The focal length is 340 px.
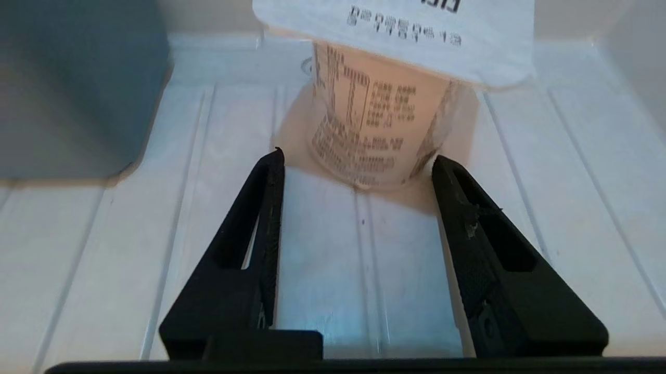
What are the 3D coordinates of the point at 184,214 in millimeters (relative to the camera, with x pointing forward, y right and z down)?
(163, -72, 13)

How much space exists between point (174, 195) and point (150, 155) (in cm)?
2.9

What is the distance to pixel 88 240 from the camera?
6.12 inches

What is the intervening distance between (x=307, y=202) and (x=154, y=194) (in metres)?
0.076

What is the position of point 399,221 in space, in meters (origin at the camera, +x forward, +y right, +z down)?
(0.168, 0.032, 0.017)

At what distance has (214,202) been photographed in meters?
0.166

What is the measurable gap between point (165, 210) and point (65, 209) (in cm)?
4.8

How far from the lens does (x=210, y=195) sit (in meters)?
0.168

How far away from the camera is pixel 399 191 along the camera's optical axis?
17.5 centimetres

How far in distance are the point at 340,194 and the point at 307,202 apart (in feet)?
0.056

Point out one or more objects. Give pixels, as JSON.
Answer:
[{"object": "fridge floor", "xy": [322, 269]}, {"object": "dark grey block", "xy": [77, 88]}, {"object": "printed cup", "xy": [380, 109]}]

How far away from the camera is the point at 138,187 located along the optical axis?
0.168m

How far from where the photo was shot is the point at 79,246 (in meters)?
0.155

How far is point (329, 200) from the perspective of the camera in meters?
0.171

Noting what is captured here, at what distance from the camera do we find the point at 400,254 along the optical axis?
16.0cm
